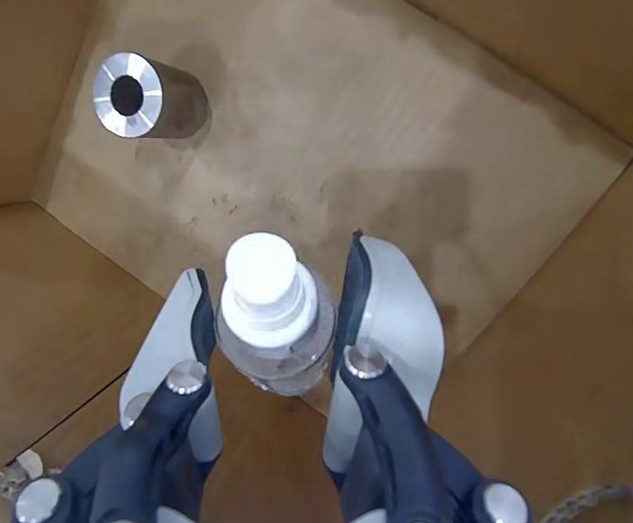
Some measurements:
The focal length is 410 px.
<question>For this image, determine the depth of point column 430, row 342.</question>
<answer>97 mm.</answer>
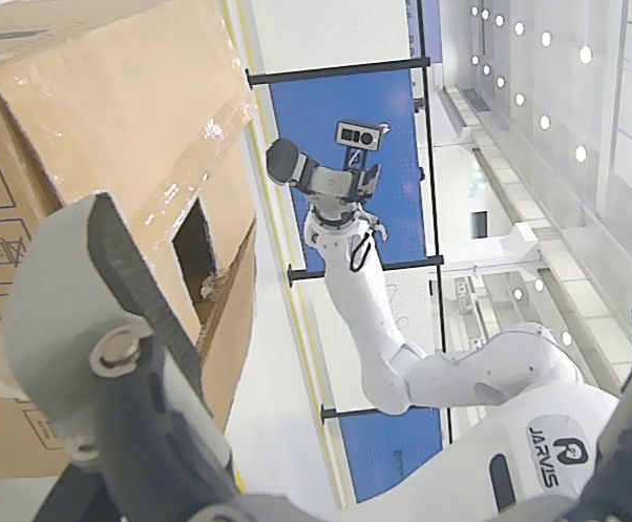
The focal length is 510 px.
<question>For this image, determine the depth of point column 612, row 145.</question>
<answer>5424 mm.</answer>
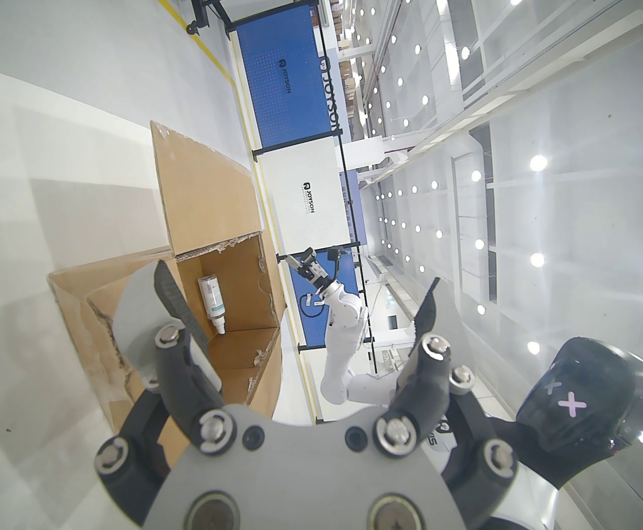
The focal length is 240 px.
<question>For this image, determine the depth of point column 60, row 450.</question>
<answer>208 mm.</answer>
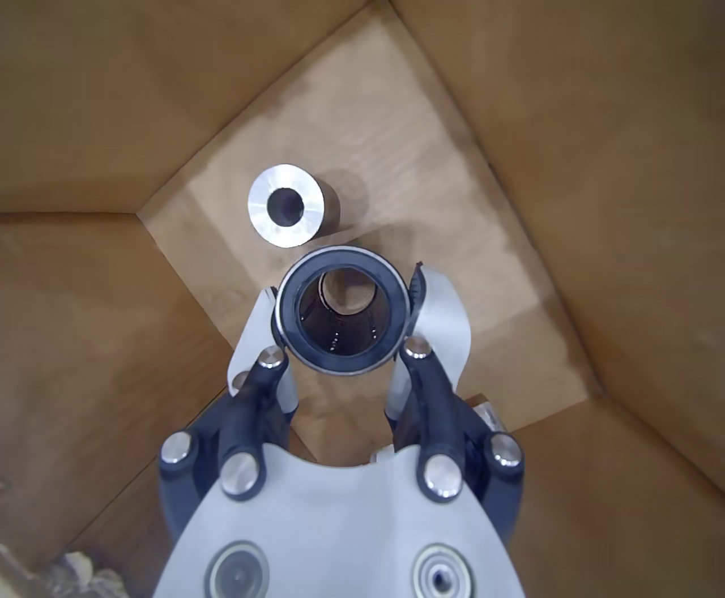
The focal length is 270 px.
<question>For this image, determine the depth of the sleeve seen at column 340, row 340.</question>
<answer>115 mm.</answer>
